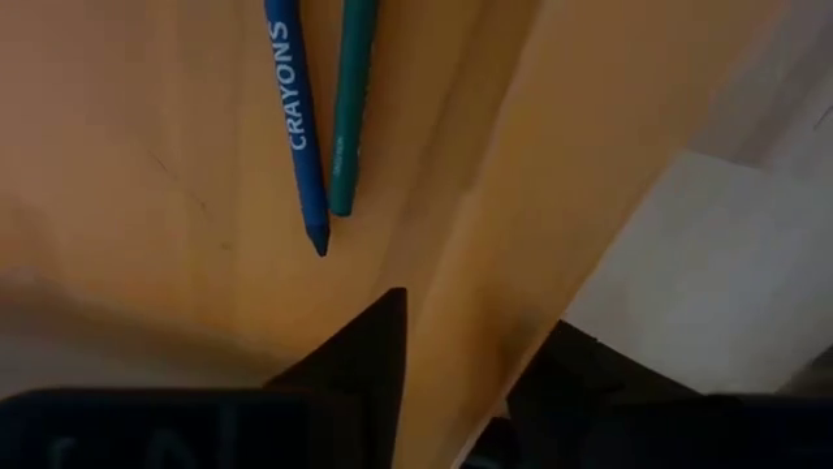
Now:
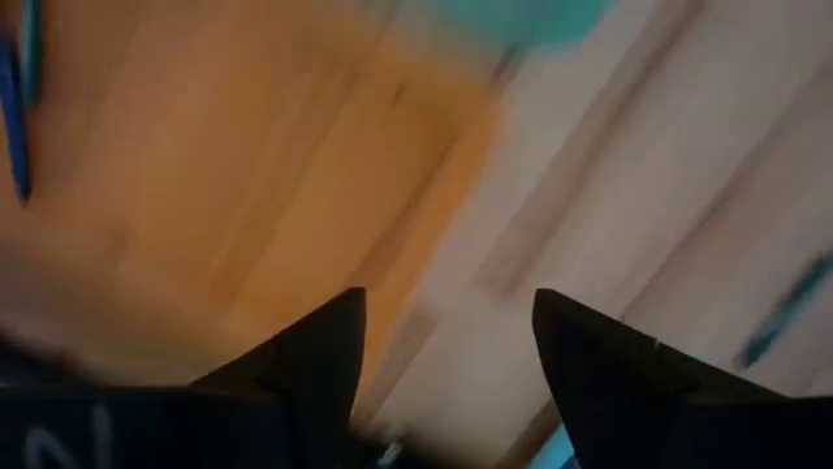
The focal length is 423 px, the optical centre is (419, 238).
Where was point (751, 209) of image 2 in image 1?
out of view
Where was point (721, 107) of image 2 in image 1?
out of view
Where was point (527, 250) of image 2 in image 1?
[814, 32]
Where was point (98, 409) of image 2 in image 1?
on the gripper
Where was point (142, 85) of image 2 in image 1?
out of view
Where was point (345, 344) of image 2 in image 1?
on the gripper
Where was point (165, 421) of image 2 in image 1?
on the gripper
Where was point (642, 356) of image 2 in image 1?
on the gripper
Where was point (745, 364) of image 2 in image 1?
out of view
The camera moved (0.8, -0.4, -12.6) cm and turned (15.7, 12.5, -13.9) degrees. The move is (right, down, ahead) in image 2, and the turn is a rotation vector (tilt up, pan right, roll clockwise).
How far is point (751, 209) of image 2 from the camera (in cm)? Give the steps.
Same point in image 1: out of view, so can't triangulate
Depth ≈ 23.8 cm
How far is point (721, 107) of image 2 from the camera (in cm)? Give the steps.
Same point in image 1: out of view, so can't triangulate
Depth ≈ 22.3 cm
